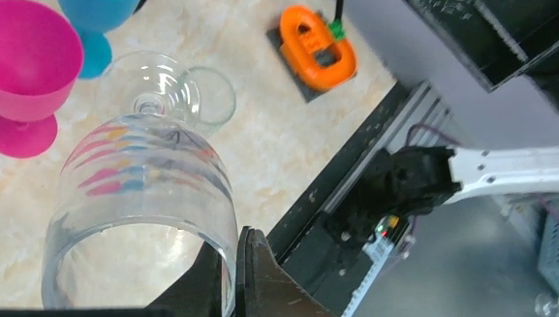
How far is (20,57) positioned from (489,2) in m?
0.347

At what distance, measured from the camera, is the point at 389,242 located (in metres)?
0.668

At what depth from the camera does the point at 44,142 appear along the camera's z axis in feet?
1.432

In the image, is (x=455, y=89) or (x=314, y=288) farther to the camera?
(x=455, y=89)

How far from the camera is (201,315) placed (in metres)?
0.073

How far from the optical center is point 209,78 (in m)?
0.581

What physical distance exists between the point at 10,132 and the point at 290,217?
1.192 ft

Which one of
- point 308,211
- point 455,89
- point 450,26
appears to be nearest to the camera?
point 450,26

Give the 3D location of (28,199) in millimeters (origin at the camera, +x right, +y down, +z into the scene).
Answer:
(-264, 42, 412)

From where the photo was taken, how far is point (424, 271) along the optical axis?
694 millimetres

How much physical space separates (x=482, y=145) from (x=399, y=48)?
9.99 inches

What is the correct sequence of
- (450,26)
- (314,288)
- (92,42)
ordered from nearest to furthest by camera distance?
(450,26), (92,42), (314,288)

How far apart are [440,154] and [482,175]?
0.184 ft

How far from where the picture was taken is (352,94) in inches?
28.97

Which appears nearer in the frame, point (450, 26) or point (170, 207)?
point (170, 207)

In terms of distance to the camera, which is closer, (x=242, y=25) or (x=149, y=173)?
(x=149, y=173)

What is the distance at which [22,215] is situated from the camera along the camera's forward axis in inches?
15.92

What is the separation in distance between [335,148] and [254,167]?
0.158m

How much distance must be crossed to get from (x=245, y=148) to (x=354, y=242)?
211mm

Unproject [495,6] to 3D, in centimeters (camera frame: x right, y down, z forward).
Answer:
(11.6, -8.2, 24.3)

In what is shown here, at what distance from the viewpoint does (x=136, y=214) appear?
0.360ft

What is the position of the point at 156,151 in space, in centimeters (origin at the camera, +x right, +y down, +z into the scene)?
(-4.0, -0.2, 13.2)

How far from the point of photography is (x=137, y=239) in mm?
137
